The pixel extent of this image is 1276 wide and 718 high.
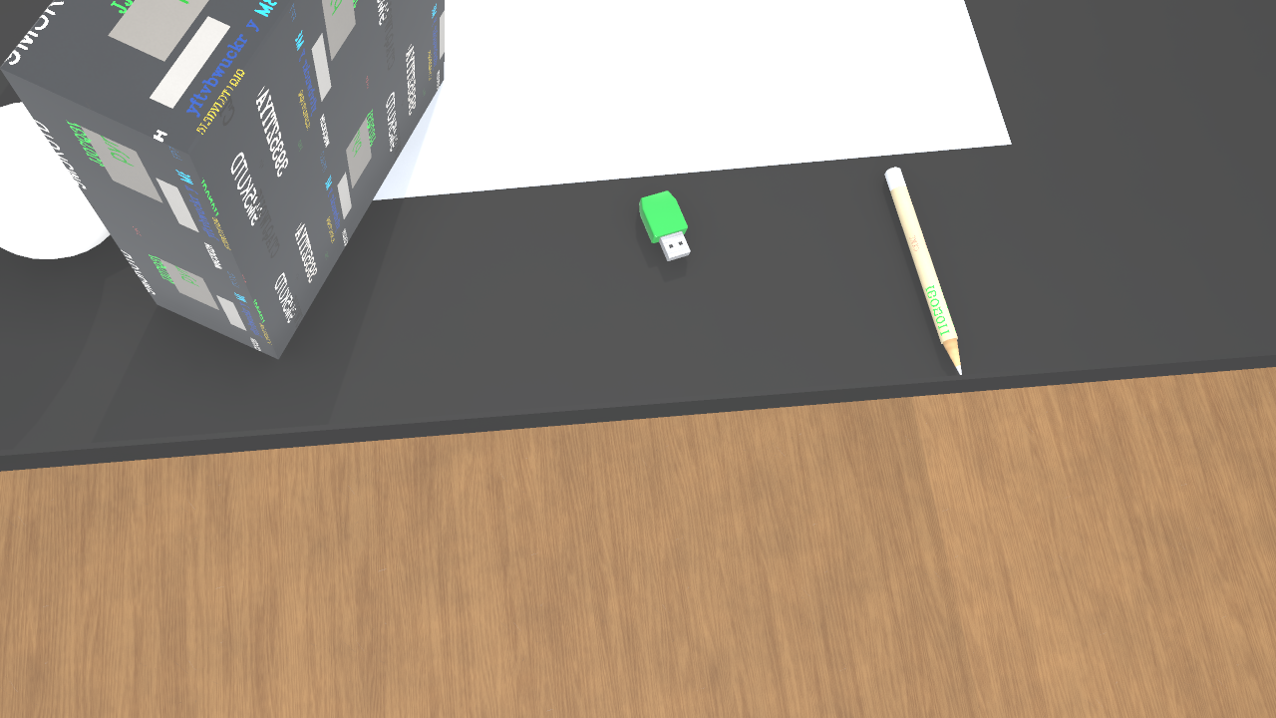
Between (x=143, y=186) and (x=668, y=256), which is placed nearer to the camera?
(x=143, y=186)

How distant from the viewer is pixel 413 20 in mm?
453

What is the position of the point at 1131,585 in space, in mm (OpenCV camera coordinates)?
(651, 299, 1399)

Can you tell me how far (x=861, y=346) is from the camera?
536 millimetres

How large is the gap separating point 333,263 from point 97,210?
4.76 inches

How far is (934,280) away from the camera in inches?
21.50

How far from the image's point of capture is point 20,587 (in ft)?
3.829

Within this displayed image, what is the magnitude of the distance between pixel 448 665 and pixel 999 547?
0.717 m

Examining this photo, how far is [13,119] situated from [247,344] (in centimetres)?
12.9

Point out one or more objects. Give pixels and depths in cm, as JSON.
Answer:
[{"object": "pen", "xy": [923, 264], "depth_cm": 54.9}]

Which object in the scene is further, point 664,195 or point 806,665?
point 806,665

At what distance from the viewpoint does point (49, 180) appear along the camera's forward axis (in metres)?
0.428

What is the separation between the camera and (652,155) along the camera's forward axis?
55.1 centimetres

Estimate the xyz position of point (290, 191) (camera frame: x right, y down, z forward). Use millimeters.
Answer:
(-132, -63, 402)

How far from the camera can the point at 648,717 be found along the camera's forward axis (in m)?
1.238

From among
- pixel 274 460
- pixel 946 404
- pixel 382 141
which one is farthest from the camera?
pixel 946 404

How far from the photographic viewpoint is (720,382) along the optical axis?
516 millimetres

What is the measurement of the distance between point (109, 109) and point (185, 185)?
0.033m
